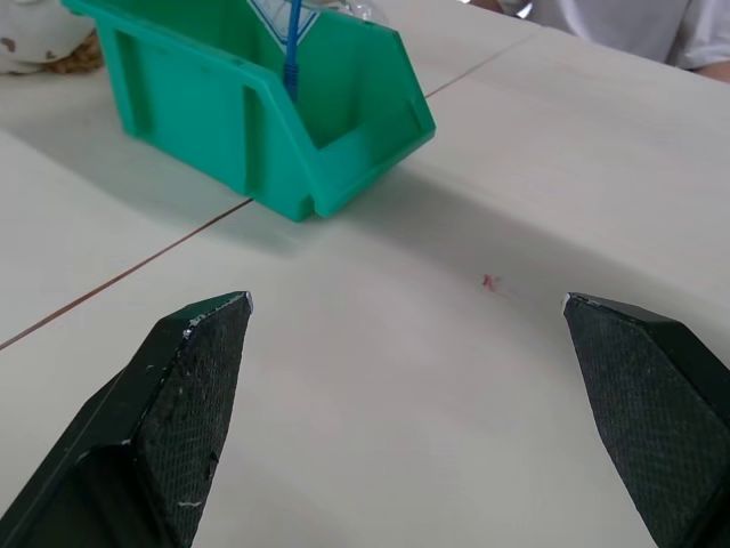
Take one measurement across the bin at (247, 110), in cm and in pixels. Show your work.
Physical size ≈ 18.0 cm
Edges: (118, 110), (429, 110)
Size in the image = 429 - 118 = 311 px
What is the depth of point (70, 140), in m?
0.264
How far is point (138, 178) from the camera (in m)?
0.248
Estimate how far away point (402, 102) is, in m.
0.261
